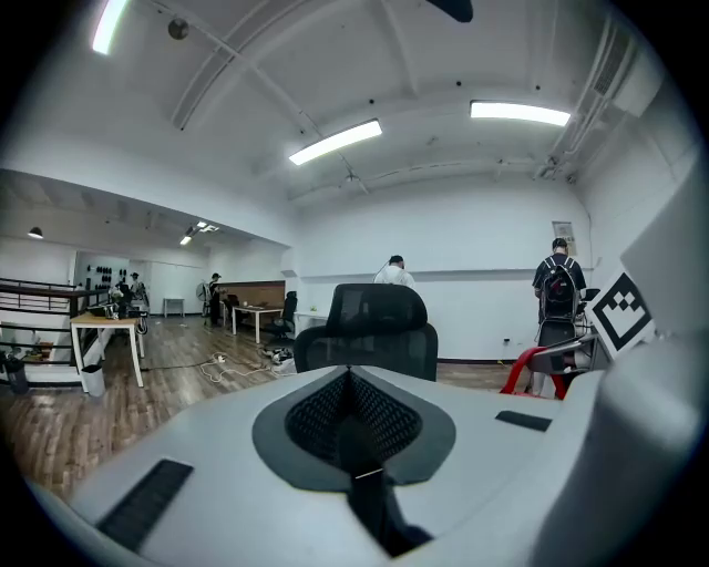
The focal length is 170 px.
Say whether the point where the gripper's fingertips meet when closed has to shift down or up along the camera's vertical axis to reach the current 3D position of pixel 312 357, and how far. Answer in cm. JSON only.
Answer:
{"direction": "down", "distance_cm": 16.3}

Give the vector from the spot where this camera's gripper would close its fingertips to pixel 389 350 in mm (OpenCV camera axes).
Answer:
(117, 174, 425)

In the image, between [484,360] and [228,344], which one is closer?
[484,360]

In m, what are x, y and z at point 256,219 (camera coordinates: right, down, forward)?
(-1.738, -1.157, 2.680)

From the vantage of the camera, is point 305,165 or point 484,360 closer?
point 484,360

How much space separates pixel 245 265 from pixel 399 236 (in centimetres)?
441.1

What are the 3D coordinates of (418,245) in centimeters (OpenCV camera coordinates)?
(107.5, -62.7, 259.4)

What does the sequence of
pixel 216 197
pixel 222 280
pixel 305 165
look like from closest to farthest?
pixel 216 197 → pixel 305 165 → pixel 222 280

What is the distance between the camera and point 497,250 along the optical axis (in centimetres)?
206.4

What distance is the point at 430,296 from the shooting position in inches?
100.31

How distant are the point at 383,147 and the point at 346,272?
221.9cm

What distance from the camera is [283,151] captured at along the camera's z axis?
87.20 inches

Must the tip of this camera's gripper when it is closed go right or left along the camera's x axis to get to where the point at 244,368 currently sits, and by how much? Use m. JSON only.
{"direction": "left", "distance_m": 1.596}

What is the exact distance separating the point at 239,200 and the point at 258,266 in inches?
87.53

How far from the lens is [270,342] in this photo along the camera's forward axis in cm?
333.3

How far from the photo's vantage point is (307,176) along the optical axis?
9.336 feet

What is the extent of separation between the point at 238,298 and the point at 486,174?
6769mm

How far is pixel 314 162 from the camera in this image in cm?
246.5

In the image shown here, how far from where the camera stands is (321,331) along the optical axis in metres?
0.487

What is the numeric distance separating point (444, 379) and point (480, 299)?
132.0 centimetres

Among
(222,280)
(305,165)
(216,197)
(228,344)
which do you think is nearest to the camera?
(216,197)

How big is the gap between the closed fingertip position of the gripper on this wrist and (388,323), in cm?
45.2

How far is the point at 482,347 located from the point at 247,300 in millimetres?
5630

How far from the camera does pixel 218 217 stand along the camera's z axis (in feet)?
6.779

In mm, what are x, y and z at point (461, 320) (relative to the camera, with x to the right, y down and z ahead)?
(1717, 587, 2333)

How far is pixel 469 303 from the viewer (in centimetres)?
229.2

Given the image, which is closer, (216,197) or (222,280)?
(216,197)
